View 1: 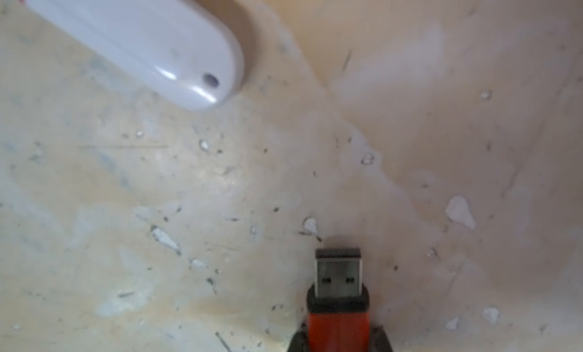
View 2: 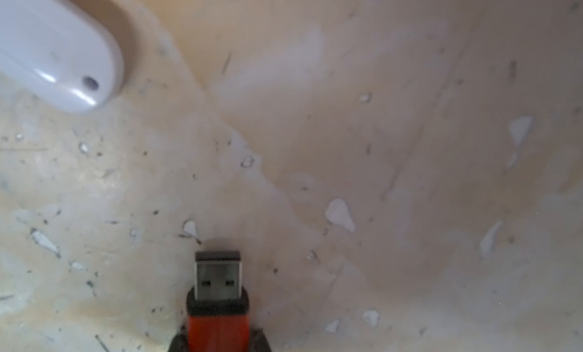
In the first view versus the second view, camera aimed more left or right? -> left
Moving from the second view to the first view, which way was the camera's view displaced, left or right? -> left
